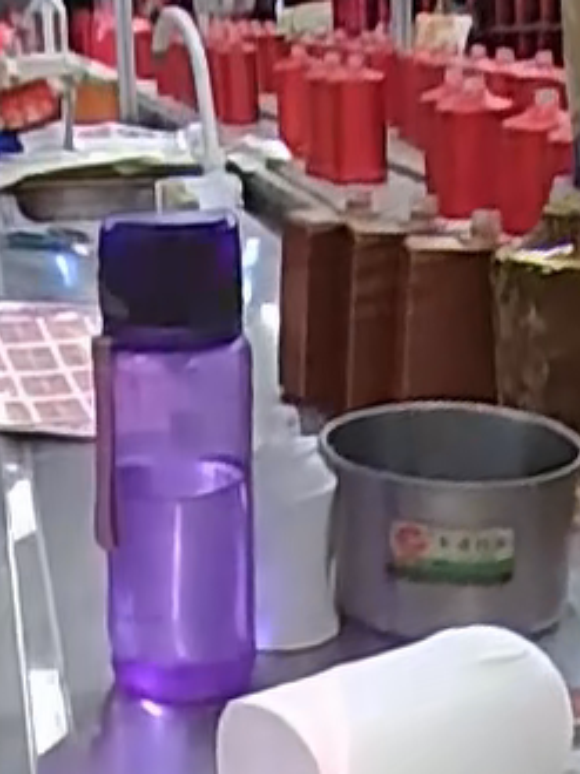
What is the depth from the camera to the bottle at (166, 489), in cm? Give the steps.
Edge pixels: (172, 212), (181, 704)
Actual size parallel to the image plane: about 23.3 cm
Apparent size = sqrt((181 - 172)^2 + (704 - 212)^2) = 492 px
Focal length: about 1440 px
Distance = focal length * actual size / apparent size = 1440 * 23.3 / 492 = 68.2 cm
